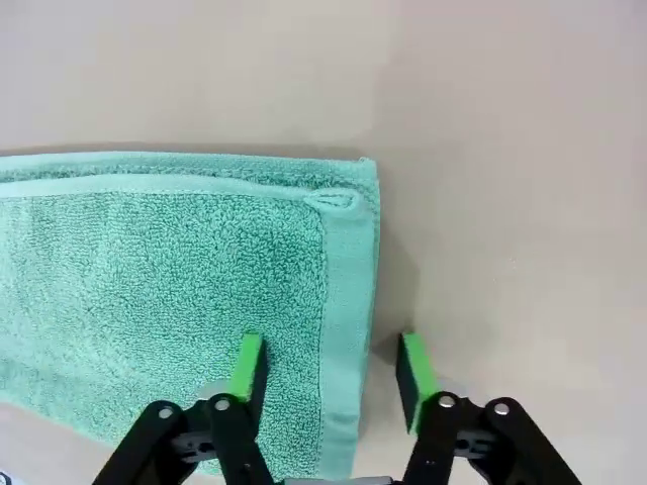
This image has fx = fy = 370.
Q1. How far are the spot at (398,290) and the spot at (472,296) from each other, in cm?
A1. 3.2 cm

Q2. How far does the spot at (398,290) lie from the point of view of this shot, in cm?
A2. 14.5 cm

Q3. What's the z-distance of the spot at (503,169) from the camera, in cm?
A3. 12.3 cm

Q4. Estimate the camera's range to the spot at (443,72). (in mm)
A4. 112 mm

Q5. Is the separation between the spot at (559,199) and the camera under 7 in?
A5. yes

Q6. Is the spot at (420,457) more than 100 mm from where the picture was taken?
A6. no

